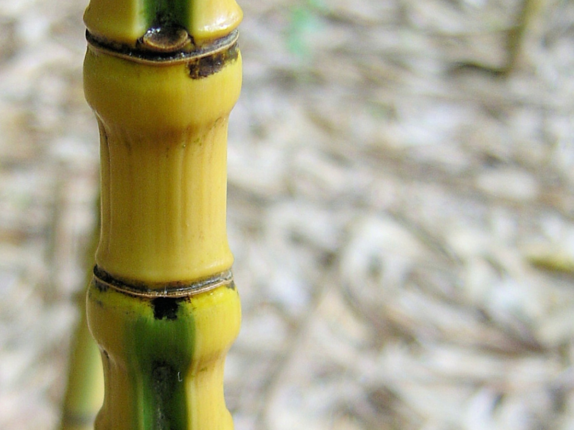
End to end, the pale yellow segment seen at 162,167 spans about 1.9 inches.
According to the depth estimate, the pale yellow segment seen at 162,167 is 11.4 inches from the camera.
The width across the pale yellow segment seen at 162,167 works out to 1.1 inches.
